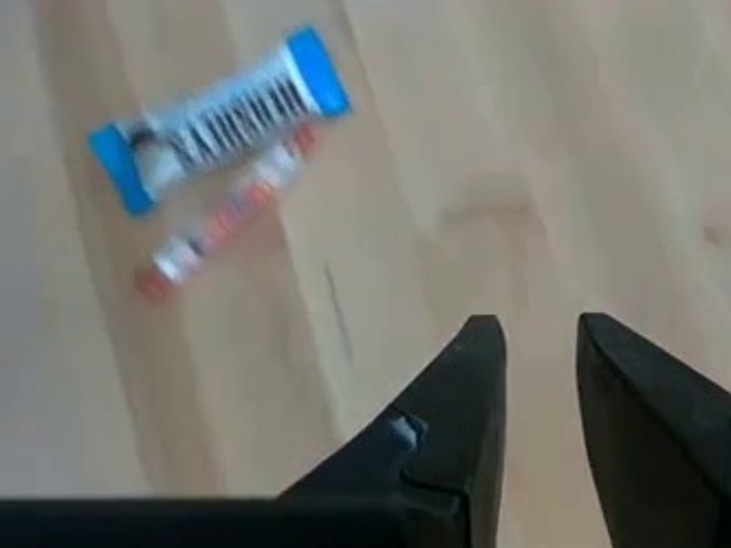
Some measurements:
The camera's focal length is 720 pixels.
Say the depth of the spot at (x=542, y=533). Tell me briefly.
Maybe 232mm.
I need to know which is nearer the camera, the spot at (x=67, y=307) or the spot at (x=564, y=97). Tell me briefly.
Pretty sure it's the spot at (x=564, y=97).
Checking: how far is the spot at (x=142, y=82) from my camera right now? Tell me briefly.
Around 295mm.
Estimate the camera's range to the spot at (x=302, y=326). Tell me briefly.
About 264mm from the camera.
